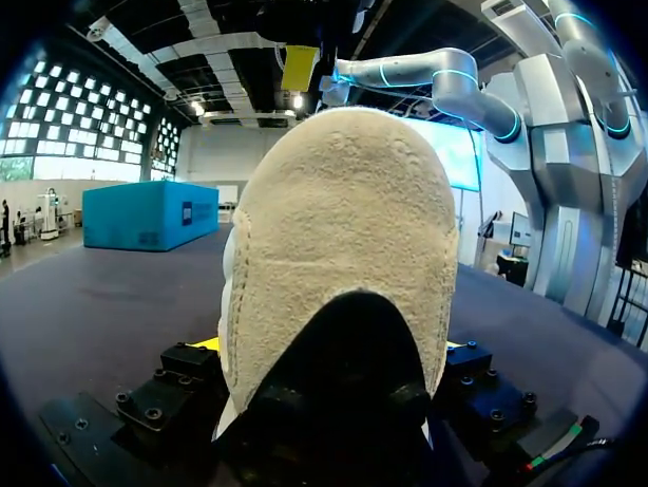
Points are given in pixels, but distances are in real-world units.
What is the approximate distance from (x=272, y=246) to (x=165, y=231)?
0.421 meters

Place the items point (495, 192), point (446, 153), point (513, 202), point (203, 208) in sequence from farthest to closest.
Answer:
point (495, 192), point (513, 202), point (446, 153), point (203, 208)

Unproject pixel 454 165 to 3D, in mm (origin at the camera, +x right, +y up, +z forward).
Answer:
(1235, 752, 1772)

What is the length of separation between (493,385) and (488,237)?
319.3 cm

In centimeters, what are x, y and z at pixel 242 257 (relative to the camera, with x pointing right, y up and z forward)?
(-2.0, -0.3, 5.1)

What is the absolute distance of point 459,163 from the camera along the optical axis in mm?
1757

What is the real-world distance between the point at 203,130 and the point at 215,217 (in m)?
6.945

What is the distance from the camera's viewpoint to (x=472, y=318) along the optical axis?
18.7 centimetres

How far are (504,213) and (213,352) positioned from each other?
332.8 centimetres

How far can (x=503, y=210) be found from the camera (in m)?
2.270

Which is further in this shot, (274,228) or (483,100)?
(483,100)

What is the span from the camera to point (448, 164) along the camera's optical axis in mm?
1786

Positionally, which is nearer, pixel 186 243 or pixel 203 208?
pixel 186 243

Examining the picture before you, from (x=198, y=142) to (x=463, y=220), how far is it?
23.607 ft

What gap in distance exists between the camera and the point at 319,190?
0.163ft

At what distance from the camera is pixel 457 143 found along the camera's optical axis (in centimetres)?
174.0

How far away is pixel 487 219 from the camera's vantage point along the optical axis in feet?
8.287

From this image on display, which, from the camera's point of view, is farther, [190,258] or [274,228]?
[190,258]

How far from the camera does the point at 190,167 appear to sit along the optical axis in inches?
226.10

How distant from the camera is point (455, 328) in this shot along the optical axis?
0.561ft

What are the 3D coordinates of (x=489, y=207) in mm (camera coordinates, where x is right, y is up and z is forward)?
(2357, 532, 2529)

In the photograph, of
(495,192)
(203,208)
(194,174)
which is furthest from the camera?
(194,174)

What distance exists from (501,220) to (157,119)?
7947 mm
